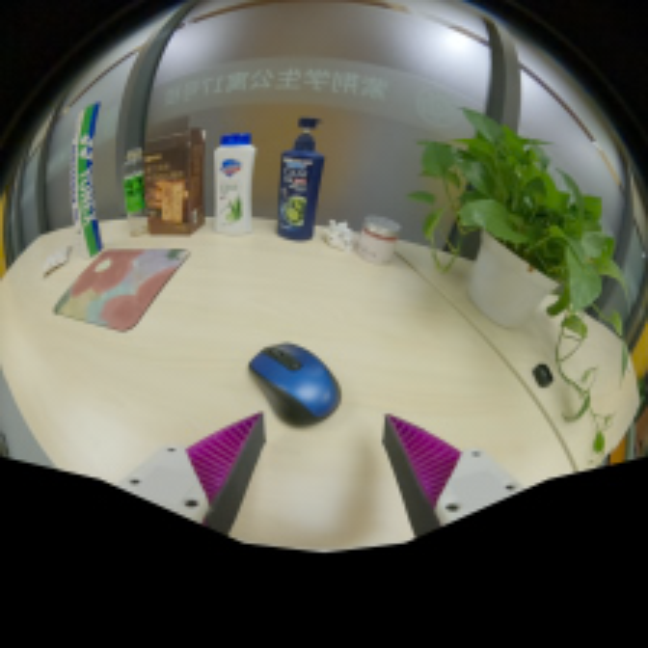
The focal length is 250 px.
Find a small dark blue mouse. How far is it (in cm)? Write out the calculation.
Position in the image: (299, 386)
Opposite edges: (271, 399), (321, 365)
Apparent size = √((321 - 271)² + (399 - 365)²) = 60 px
Physical size ≈ 5.2 cm
Distance = focal length · physical size / apparent size = 250 · 5.2 / 60 = 21.7 cm
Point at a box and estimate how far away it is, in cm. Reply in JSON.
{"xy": [175, 166], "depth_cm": 33.7}
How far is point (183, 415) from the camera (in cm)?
19.4
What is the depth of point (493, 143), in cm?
23.0
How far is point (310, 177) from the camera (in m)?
0.379
